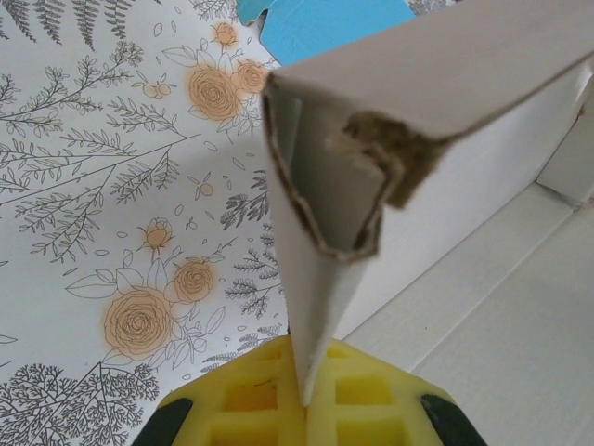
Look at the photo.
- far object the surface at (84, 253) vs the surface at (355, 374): the surface at (84, 253)
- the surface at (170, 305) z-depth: 23.2 cm
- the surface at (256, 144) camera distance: 29.3 cm
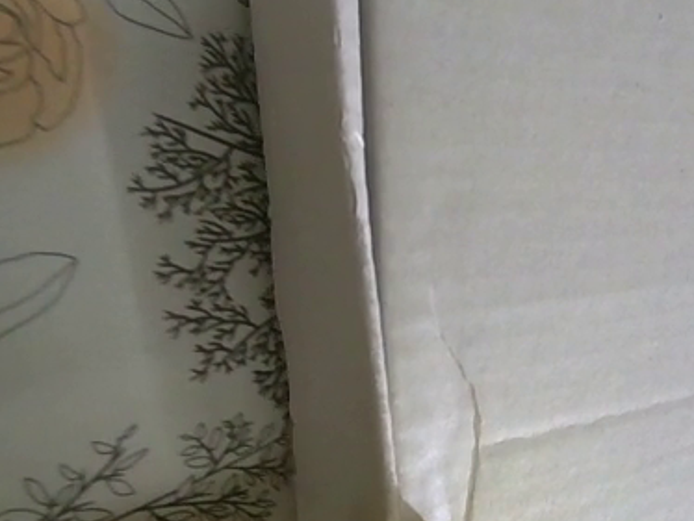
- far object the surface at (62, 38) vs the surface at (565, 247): the surface at (565, 247)
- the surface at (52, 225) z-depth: 9.0 cm
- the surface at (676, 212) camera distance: 15.2 cm
